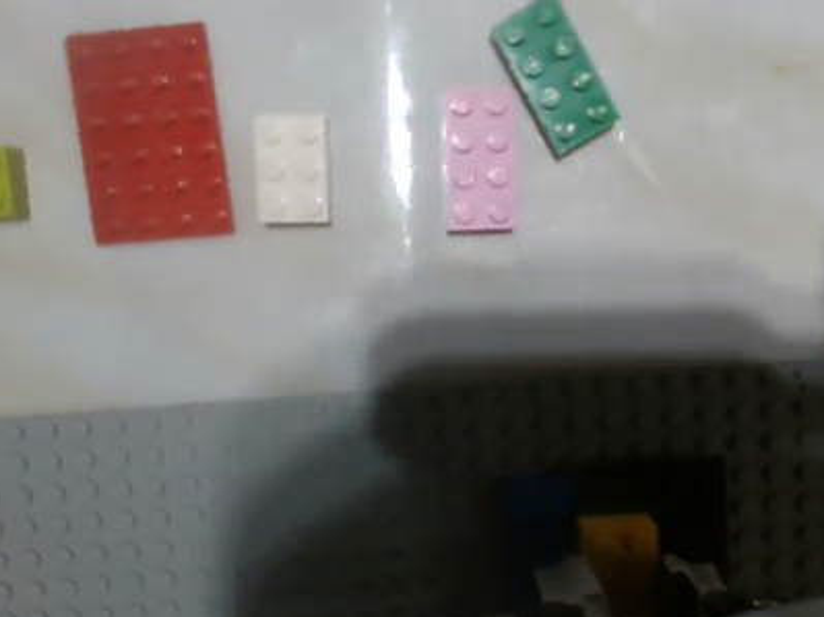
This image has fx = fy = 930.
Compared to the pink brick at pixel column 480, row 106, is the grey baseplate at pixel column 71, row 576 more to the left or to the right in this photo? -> Left
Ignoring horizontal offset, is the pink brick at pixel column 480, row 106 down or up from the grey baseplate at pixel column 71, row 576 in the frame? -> Up
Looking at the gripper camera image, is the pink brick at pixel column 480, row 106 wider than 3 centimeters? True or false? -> False
